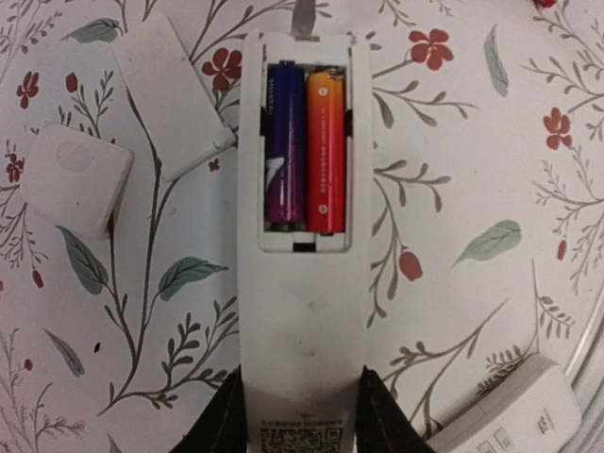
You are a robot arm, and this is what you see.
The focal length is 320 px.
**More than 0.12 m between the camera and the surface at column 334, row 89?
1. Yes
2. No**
2

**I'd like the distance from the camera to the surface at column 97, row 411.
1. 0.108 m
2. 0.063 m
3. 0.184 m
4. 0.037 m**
1

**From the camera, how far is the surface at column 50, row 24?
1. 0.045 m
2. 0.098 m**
2

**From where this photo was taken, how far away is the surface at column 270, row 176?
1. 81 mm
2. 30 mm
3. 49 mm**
1

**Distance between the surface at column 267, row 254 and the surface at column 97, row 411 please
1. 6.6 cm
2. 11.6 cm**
2

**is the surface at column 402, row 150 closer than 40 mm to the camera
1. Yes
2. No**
2

